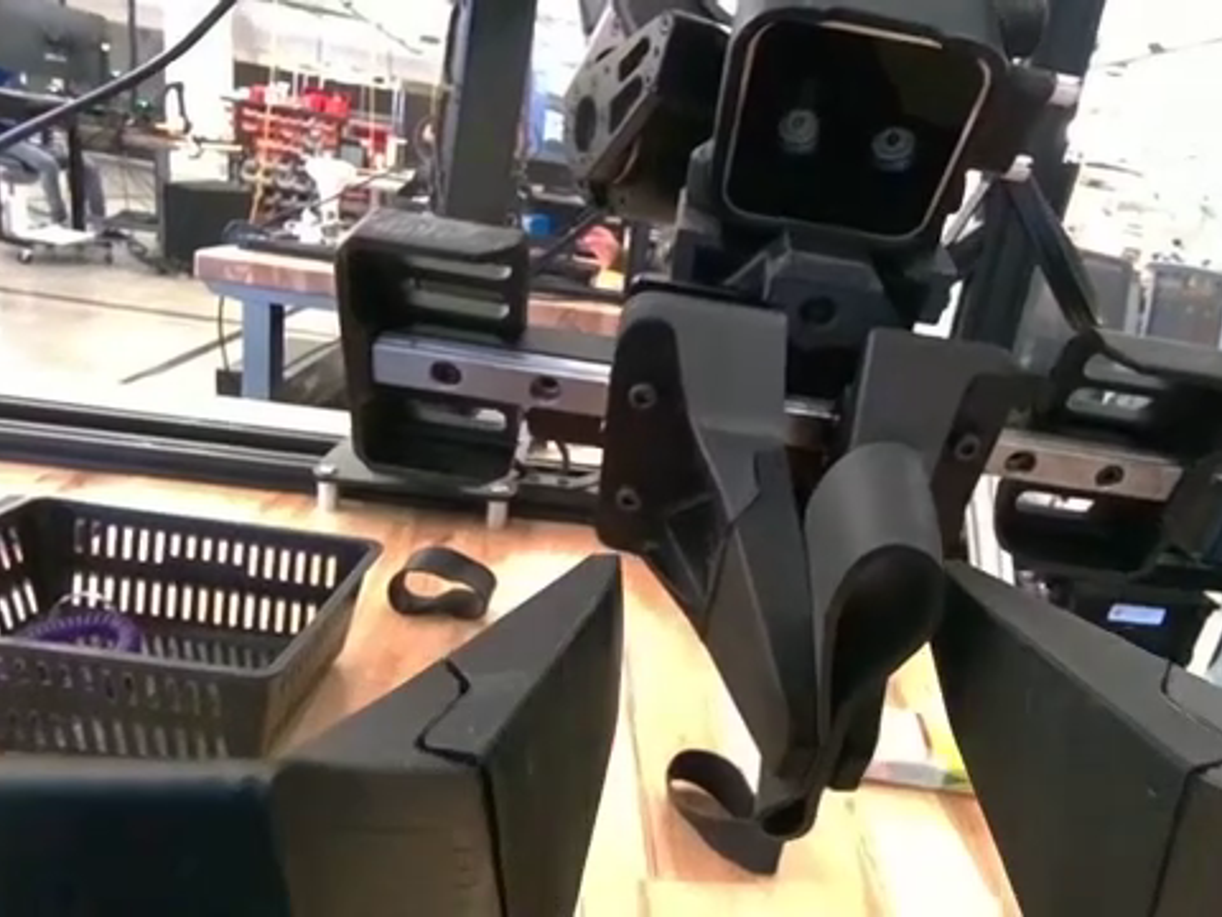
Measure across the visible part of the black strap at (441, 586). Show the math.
Real size ≈ 3.5 cm
Edge pixels: (440, 614), (443, 548)
Size in pixels = √((443 − 440)² + (614 − 548)²) = 66 px
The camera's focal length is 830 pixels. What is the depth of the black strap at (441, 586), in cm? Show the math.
Distance = focal length × real size ÷ size in pixels = 830 × 3.5 ÷ 66 = 44.0 cm
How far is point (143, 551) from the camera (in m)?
0.364
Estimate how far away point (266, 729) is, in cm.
29.0
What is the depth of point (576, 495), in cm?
56.5
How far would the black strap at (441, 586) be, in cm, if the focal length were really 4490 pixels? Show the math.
Distance = focal length × real size ÷ size in pixels = 4490 × 3.5 ÷ 66 = 238.1 cm
